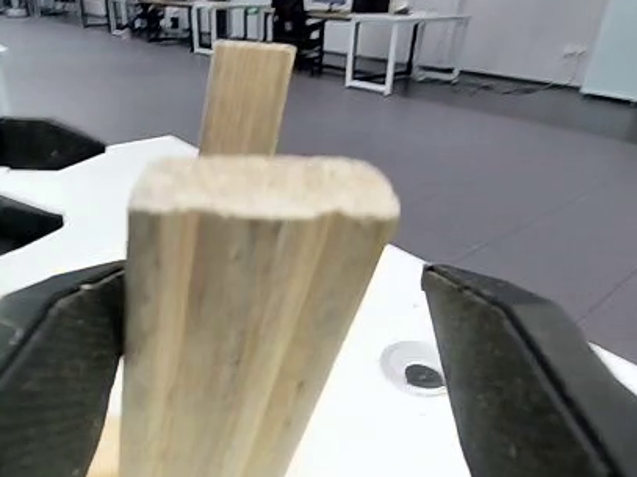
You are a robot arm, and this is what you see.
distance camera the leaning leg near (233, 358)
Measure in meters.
0.086 meters
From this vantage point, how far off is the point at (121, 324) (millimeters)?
83 millimeters
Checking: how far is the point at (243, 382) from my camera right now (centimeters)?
8.9 centimeters
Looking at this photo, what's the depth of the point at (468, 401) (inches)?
3.2 inches
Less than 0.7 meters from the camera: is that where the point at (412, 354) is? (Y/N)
Y
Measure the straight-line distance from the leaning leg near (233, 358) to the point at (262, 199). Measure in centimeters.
3.0 centimeters
